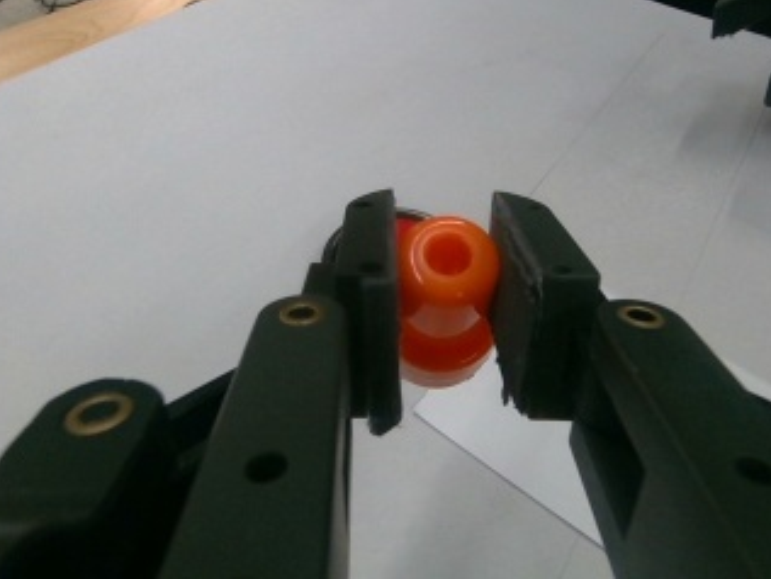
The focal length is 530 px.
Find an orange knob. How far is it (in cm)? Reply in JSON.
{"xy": [446, 249], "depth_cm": 10.5}
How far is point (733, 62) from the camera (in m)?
0.408
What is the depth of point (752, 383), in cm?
22.7
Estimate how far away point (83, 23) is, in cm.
39.9
